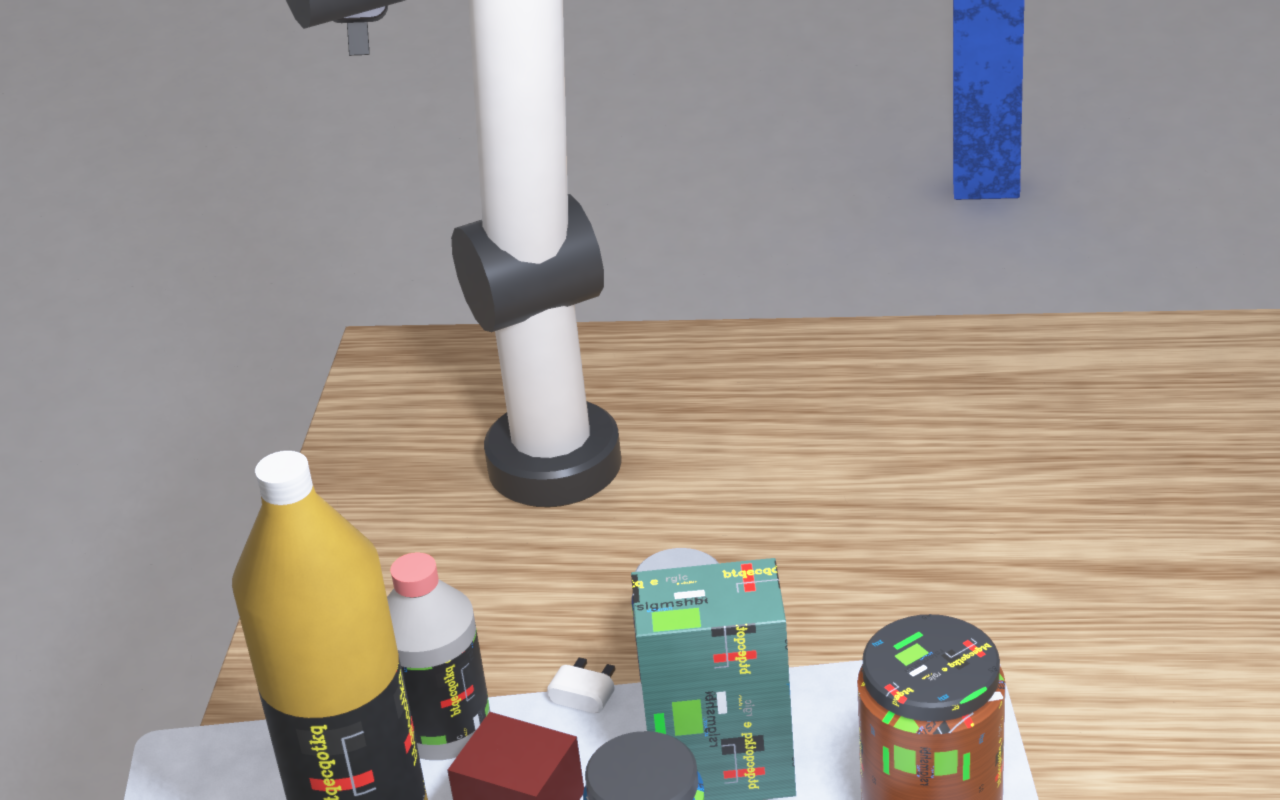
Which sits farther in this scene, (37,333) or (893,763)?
(37,333)

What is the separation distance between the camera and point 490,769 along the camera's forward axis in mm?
1373

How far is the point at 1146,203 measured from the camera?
356.0 centimetres

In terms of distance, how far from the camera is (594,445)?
167.8 cm

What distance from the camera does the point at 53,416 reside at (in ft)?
10.901

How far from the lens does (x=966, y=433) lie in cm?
170.8

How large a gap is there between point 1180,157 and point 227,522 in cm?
174.7

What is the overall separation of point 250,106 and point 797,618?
282.1cm

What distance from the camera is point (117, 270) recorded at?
3667mm

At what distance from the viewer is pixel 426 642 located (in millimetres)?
1398

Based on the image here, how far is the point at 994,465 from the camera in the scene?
1671 mm

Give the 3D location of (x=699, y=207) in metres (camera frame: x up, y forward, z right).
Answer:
(0.332, 3.674, 0.103)

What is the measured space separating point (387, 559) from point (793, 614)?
0.321 meters

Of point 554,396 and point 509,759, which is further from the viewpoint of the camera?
point 554,396

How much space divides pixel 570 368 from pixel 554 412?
3.8 cm

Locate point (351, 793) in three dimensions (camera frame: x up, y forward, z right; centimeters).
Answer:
(-24.3, 131.4, -17.8)

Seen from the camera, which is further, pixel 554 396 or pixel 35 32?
pixel 35 32
